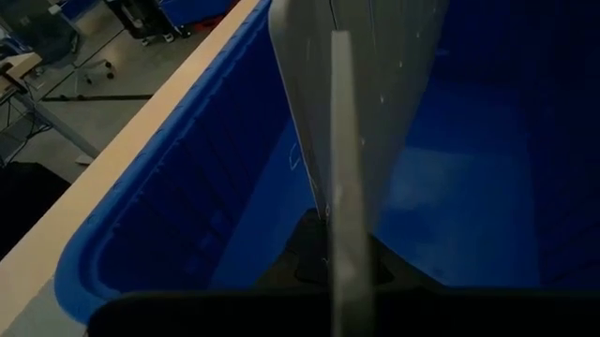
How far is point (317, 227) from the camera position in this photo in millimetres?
88

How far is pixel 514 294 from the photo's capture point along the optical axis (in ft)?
0.116

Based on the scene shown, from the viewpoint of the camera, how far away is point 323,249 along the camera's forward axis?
74 mm

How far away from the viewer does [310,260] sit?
0.222 feet

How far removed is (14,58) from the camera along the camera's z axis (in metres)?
1.434

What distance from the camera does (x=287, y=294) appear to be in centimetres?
3.5

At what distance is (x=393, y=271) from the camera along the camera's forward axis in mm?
63
